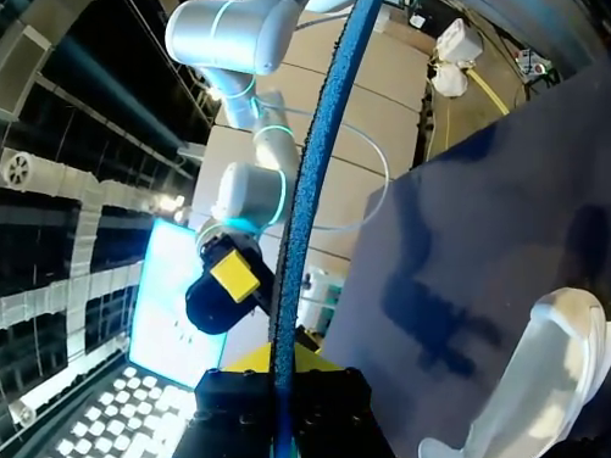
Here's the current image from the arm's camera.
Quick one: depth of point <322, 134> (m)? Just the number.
0.07
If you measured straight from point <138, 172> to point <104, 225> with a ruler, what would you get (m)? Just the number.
1.51
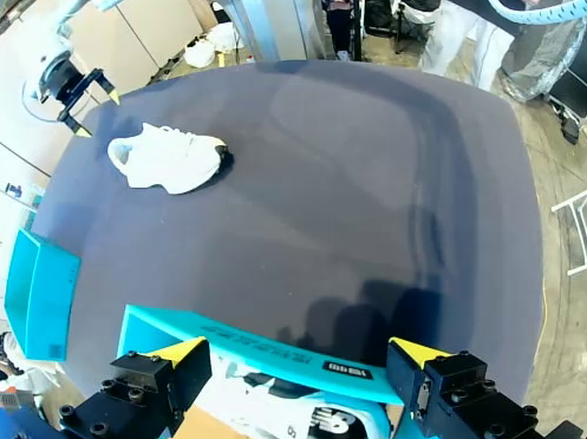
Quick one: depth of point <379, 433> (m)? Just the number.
0.17
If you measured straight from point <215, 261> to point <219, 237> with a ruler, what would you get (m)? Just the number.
0.04
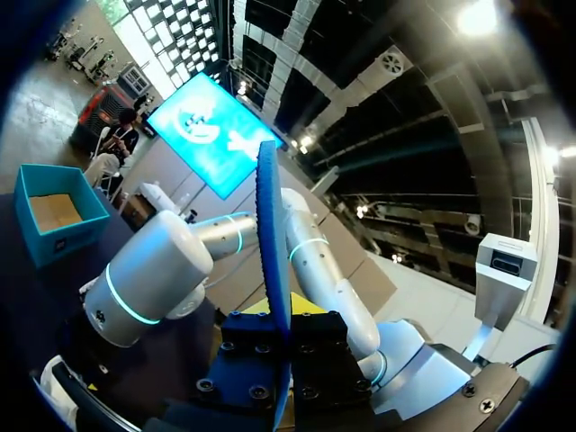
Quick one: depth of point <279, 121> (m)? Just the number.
6.83
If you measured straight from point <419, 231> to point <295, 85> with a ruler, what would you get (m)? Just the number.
6.23
